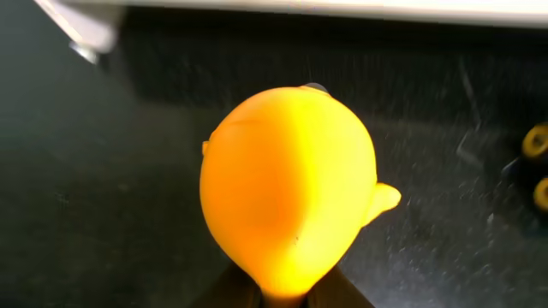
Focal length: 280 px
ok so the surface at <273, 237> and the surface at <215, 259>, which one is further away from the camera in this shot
surface at <215, 259>
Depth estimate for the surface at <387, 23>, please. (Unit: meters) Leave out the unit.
0.297
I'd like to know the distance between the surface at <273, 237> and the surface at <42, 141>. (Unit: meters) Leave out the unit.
0.306
